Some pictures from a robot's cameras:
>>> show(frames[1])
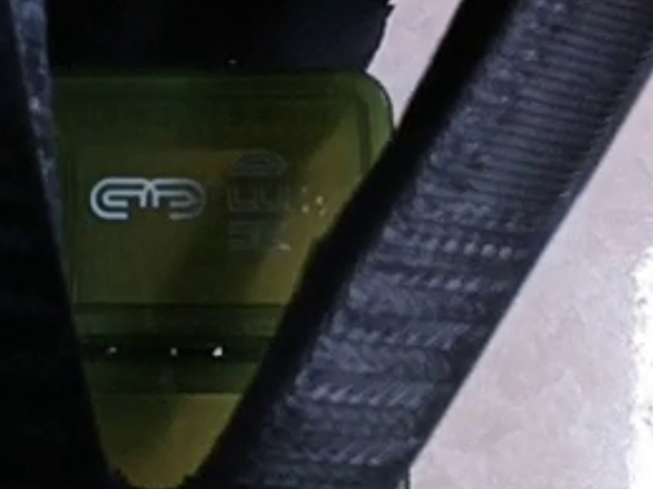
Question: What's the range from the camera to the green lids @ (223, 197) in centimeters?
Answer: about 8.7 cm

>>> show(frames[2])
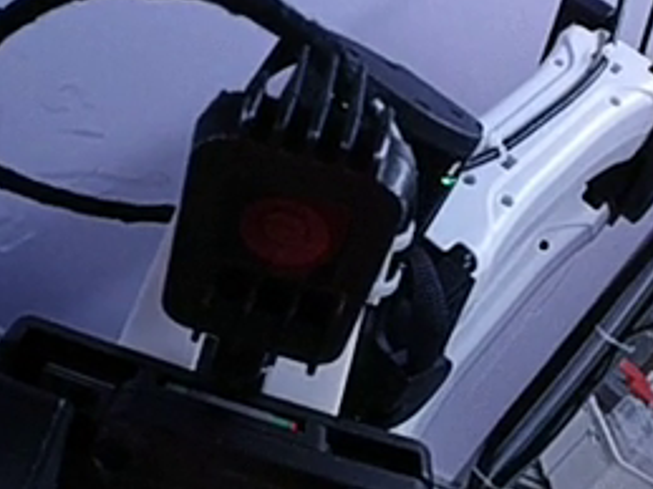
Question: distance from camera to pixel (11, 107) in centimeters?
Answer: about 64.5 cm

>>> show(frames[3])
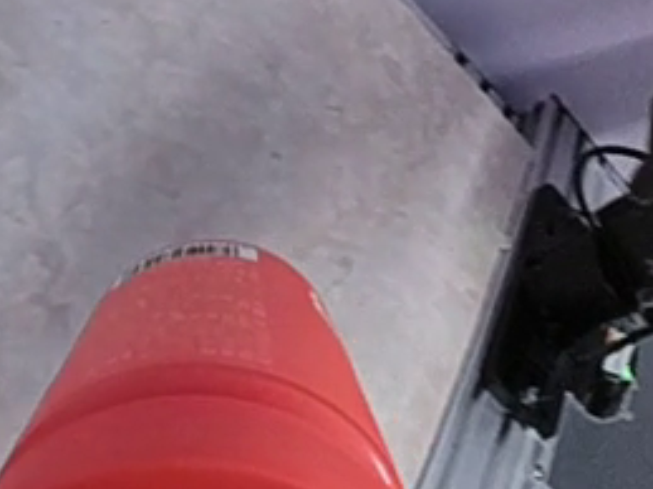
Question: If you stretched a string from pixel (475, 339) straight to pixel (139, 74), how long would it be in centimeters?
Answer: about 25.7 cm

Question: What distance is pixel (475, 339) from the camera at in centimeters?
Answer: about 54.3 cm

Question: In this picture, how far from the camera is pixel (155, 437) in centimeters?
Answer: about 8.0 cm

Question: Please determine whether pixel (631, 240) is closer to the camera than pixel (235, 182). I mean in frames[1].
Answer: no

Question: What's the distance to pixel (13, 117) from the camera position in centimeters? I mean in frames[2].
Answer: about 64.9 cm

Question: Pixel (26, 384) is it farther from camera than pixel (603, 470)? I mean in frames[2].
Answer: no

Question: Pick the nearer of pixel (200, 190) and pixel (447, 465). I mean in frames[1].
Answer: pixel (200, 190)

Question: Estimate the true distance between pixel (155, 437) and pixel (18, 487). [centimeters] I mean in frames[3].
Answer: about 1.3 cm

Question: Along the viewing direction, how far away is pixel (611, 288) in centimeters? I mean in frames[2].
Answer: about 76.3 cm

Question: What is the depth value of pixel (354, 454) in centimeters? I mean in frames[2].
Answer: about 19.2 cm

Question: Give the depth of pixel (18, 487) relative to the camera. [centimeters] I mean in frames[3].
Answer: about 7.6 cm

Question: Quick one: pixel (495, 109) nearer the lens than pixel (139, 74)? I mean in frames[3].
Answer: no

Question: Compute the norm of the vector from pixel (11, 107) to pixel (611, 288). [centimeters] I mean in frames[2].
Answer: about 52.6 cm

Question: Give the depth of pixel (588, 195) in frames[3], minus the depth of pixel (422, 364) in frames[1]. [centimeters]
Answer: 66.1 cm

